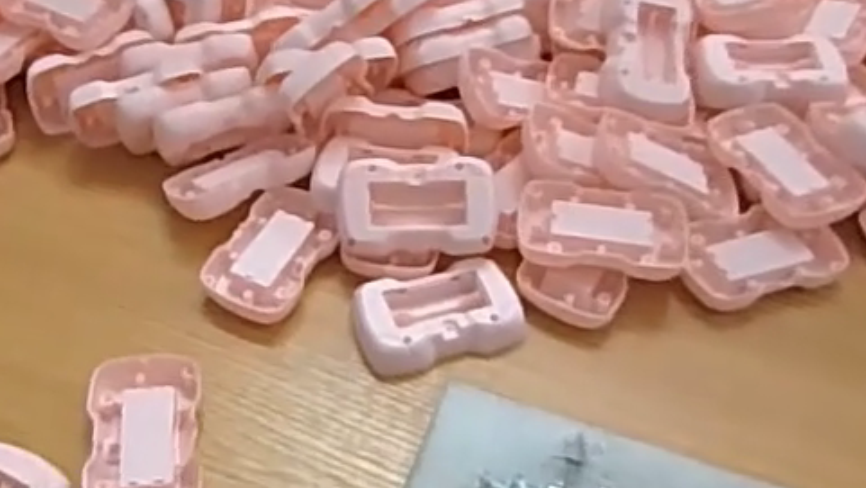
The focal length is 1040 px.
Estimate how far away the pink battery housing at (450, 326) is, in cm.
55.1
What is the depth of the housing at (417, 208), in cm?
57.0
